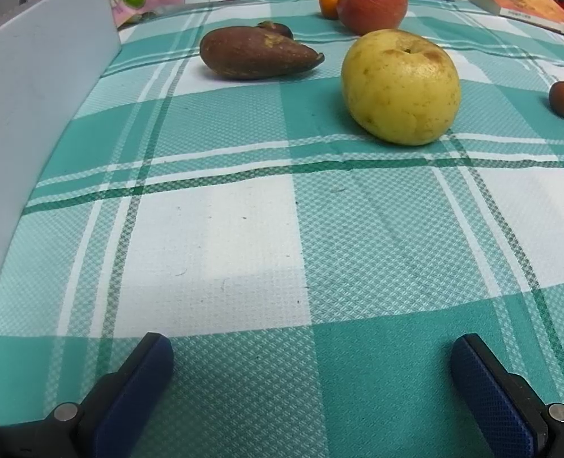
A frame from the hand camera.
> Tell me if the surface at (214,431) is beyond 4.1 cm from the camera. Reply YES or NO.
YES
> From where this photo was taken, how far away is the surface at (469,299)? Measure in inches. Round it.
5 in
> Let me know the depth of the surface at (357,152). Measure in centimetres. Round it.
17 cm
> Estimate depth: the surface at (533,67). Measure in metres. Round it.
0.26 m
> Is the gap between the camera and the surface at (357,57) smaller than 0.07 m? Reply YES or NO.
NO
